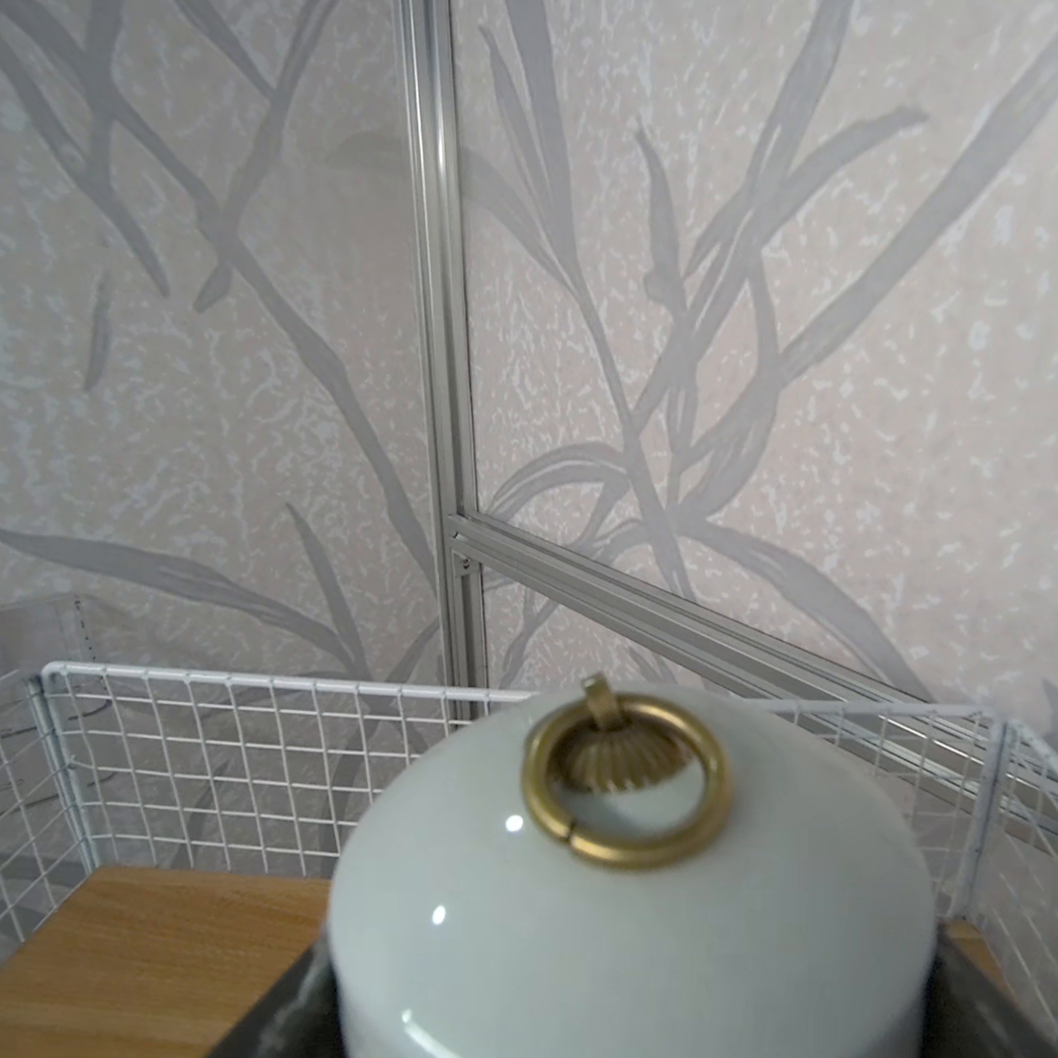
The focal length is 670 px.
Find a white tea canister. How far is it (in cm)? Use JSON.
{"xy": [631, 950], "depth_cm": 6.2}
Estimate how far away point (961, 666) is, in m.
0.36
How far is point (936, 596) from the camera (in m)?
0.36
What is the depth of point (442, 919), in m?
0.07
